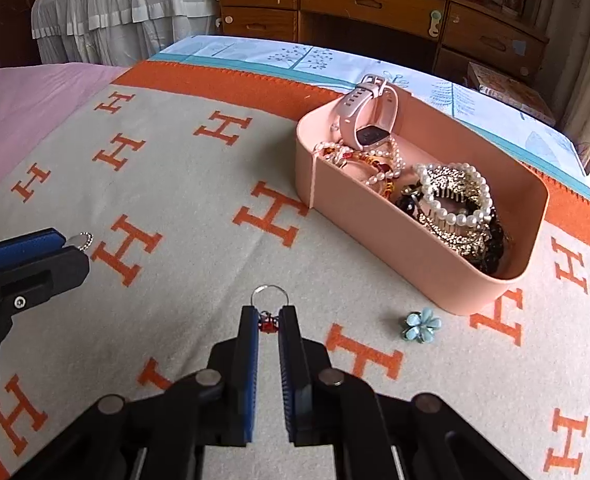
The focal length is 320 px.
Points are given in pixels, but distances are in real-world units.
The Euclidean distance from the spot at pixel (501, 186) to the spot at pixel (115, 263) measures 30.4 centimetres.
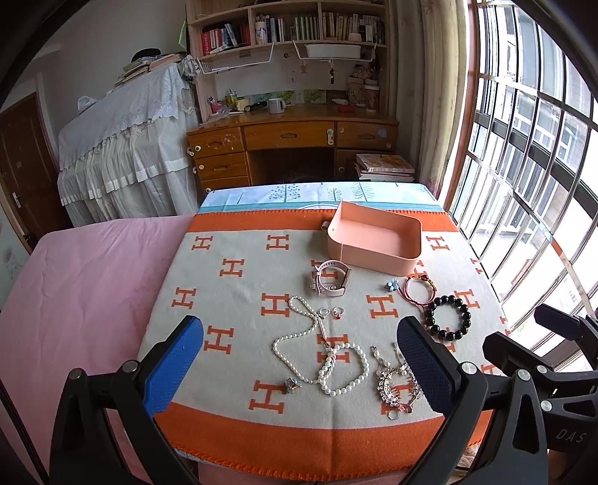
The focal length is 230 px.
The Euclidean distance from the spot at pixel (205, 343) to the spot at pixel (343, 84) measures 169.5 centimetres.
